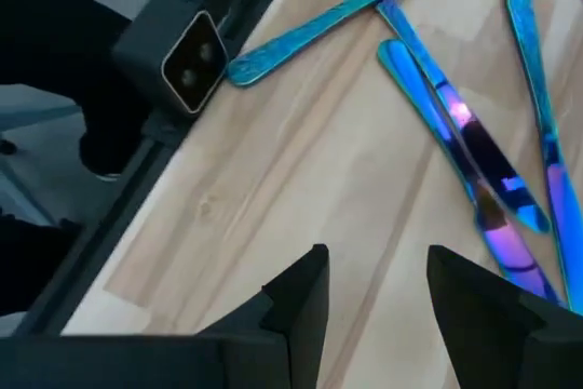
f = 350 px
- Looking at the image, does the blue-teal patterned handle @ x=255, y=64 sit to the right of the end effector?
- No.
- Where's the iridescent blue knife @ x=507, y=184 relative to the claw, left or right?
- Right.
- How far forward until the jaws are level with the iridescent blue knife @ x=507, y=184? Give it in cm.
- 10.8 centimetres.
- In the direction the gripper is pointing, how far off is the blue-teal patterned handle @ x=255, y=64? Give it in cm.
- 13.9 centimetres.
